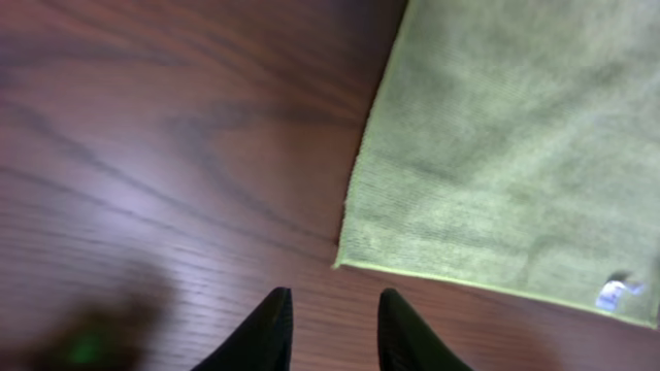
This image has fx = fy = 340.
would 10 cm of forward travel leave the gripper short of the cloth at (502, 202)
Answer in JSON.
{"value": true}
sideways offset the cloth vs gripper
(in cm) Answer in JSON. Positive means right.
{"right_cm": 12.1}
